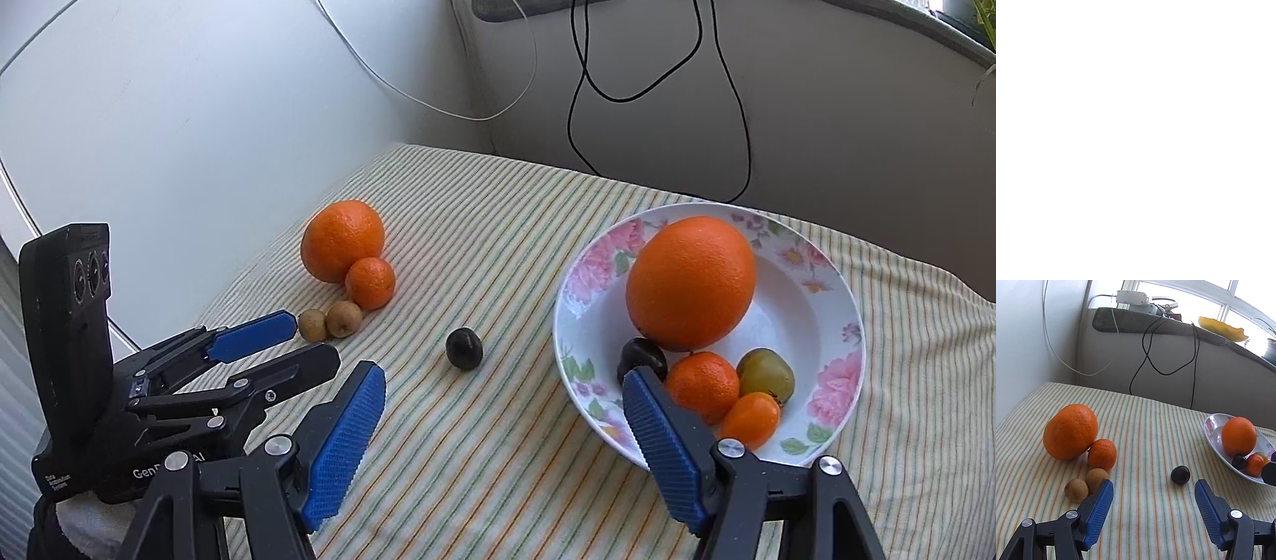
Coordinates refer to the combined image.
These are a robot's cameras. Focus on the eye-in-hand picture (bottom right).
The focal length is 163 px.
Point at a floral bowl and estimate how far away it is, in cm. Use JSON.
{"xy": [1212, 429], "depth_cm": 27.9}
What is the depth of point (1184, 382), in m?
0.51
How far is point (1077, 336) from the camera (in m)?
0.40
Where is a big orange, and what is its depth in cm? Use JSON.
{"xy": [1070, 432], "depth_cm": 15.3}
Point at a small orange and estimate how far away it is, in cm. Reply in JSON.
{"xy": [1102, 454], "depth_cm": 17.5}
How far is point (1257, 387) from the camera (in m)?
0.51
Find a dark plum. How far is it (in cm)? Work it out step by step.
Location: (1179, 475)
Edges: (1173, 482), (1188, 468)
Span in pixels = sqrt((1188 - 1173)**2 + (482 - 468)**2) = 21 px
Real span ~ 2.6 cm
Depth = focal length * real span / span in pixels = 163 * 2.6 / 21 = 20.2 cm
